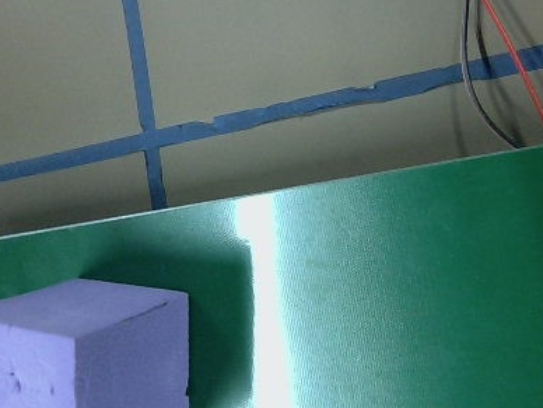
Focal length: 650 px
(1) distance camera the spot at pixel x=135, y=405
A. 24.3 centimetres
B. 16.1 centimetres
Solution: A.
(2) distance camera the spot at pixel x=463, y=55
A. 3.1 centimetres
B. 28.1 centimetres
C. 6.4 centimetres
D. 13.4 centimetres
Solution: B.
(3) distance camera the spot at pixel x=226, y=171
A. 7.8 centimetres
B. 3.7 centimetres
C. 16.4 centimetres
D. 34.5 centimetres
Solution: D.
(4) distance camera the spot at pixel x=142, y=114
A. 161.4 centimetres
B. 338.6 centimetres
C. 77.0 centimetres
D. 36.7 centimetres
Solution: D.
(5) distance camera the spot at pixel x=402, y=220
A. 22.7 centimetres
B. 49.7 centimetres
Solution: A.
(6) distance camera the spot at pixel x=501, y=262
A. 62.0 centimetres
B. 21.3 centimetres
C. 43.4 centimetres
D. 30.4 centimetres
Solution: B.
